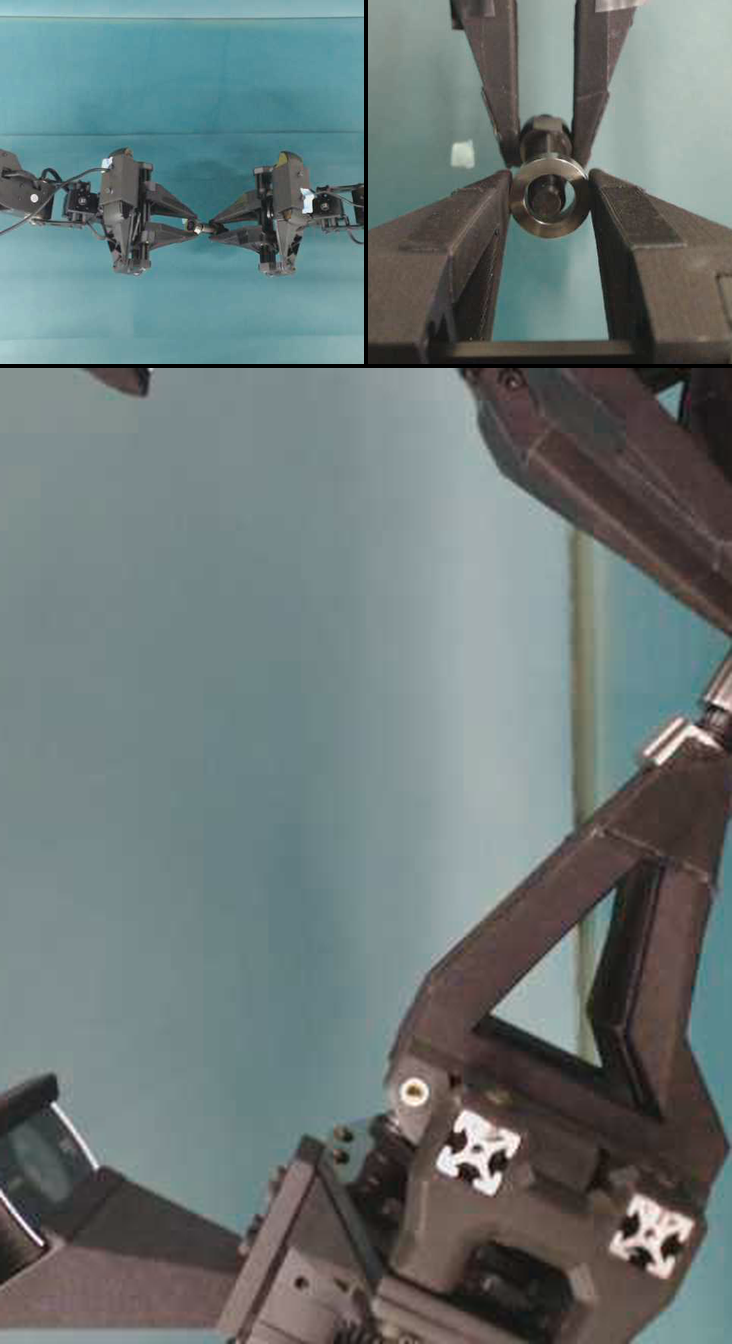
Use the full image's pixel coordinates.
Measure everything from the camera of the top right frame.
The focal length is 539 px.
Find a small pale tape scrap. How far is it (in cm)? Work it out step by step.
Location: (462, 155)
Edge pixels: (450, 154), (474, 154)
Apparent size = 474 - 450 = 24 px
Physical size ~ 1.2 cm
Distance = focal length * physical size / apparent size = 539 * 1.2 / 24 = 26.9 cm
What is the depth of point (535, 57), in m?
0.321
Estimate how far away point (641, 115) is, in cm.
31.0
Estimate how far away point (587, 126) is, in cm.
15.0
